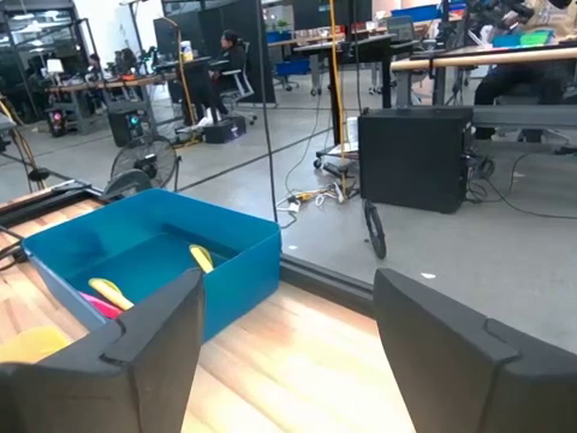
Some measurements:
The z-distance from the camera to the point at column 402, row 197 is 99 in.
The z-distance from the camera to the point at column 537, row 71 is 87 in.
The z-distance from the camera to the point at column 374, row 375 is 12 in.
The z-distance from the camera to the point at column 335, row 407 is 11 in.
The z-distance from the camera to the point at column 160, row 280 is 18 in.
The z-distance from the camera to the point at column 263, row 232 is 16 in.
